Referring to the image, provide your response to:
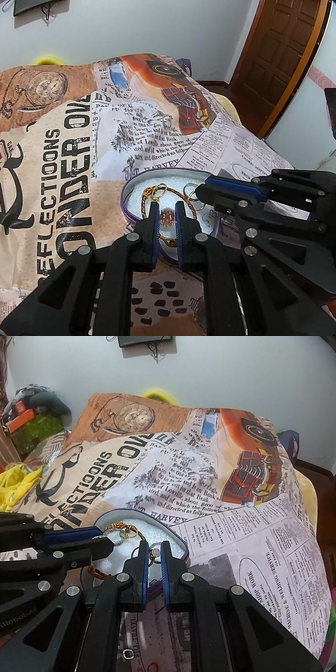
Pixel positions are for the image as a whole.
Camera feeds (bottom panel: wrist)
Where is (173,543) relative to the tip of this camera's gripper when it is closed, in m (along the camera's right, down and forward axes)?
(0.017, -0.003, 0.015)

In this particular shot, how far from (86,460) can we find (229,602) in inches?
11.48

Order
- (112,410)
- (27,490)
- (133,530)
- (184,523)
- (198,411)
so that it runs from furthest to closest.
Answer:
(198,411)
(112,410)
(27,490)
(184,523)
(133,530)

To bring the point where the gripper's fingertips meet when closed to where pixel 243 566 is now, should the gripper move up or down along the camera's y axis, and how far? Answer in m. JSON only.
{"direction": "down", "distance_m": 0.024}

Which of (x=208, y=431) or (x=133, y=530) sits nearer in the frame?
(x=133, y=530)

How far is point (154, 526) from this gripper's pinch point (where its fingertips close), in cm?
3.4

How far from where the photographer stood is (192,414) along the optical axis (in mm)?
574

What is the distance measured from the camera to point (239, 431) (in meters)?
0.436

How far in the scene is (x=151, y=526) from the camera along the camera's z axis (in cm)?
15.8

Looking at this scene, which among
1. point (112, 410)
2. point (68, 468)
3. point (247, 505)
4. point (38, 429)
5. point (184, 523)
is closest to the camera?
point (184, 523)

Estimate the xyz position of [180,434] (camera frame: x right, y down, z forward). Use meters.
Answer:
(0.032, -0.164, 0.352)

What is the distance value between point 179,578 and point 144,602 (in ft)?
0.076

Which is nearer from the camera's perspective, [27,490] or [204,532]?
[204,532]

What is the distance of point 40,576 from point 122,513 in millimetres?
112

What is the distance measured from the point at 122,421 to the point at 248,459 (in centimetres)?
37.8

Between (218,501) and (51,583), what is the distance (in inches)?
8.38

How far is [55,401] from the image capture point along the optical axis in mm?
989

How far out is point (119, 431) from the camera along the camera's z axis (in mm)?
421

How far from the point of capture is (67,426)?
1330 mm

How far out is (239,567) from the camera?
14.3cm

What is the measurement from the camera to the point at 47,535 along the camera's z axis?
9.4 cm

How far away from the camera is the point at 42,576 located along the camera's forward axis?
2.38 inches

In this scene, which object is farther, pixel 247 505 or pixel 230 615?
pixel 247 505

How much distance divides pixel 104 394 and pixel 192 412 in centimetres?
36.3

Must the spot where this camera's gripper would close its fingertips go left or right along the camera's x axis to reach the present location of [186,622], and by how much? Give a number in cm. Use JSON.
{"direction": "right", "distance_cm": 3.2}

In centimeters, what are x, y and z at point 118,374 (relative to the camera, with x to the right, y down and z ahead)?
(-36.9, -106.3, 92.8)

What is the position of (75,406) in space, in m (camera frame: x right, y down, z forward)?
(-0.877, -0.974, 1.158)
